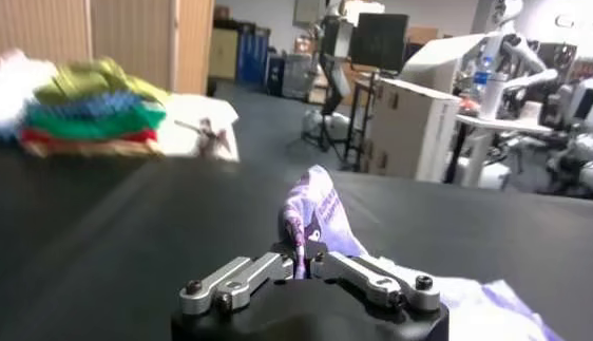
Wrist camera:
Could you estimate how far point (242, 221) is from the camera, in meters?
About 0.440 m
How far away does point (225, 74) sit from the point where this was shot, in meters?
About 7.413 m
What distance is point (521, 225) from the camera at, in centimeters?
About 53.3 cm
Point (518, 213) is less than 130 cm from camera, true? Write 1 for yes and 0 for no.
1
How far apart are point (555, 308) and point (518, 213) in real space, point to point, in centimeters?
About 24.3 cm
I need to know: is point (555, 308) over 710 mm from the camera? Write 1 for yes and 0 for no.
0
